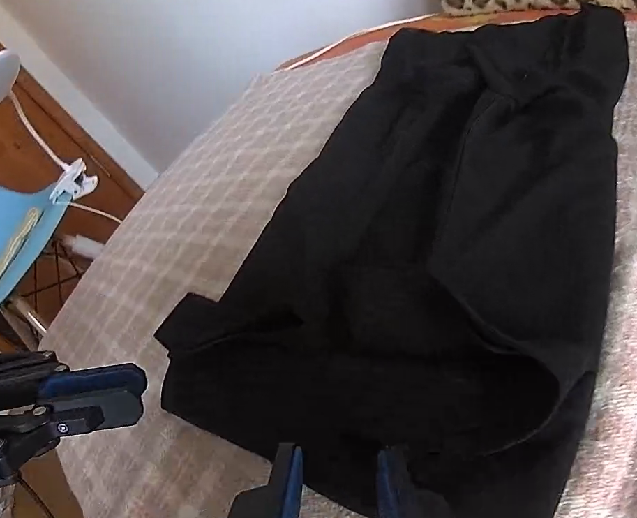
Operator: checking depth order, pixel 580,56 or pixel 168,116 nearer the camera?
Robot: pixel 580,56
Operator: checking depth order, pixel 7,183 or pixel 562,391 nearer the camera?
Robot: pixel 562,391
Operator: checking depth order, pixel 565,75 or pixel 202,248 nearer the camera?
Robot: pixel 565,75
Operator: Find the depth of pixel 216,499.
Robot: about 174 mm
